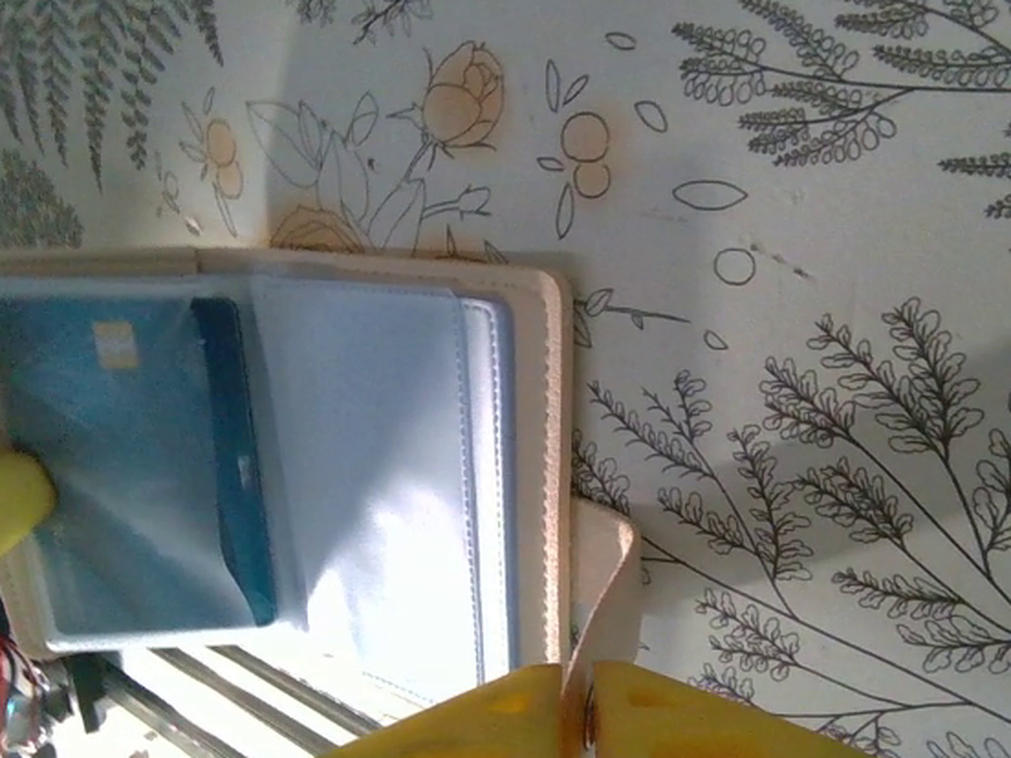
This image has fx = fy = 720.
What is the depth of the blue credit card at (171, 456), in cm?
17.0
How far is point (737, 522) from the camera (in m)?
0.118
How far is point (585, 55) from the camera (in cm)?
11.1
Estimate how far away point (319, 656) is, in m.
0.198
